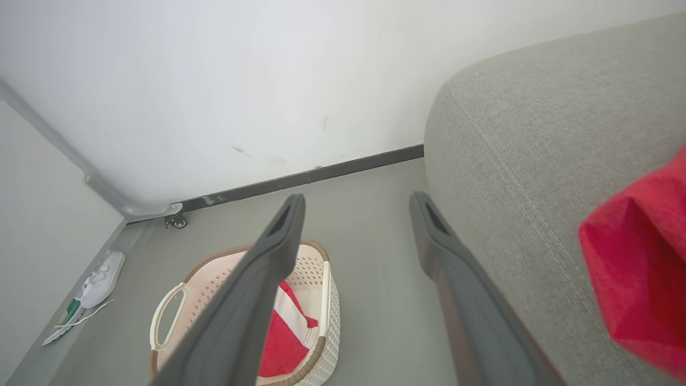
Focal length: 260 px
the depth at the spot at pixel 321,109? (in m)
0.671m.
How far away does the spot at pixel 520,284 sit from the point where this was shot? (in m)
0.211m.
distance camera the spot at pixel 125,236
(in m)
0.871m.
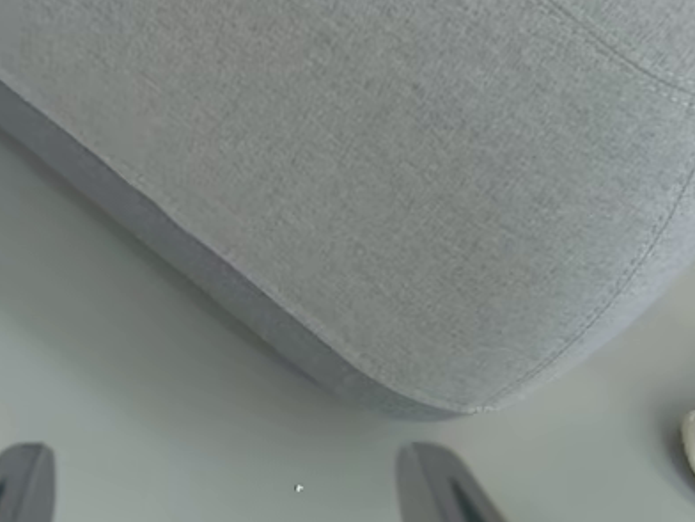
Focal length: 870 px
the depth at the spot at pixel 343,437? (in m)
0.620m.
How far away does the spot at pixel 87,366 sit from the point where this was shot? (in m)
0.567m.
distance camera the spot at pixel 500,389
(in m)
0.505m.
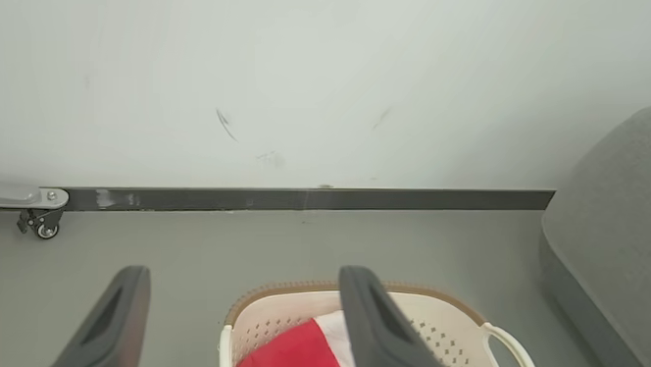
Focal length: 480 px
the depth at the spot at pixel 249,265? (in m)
0.765m.
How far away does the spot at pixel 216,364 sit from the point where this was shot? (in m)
0.606m.
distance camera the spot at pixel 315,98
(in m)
0.777m.
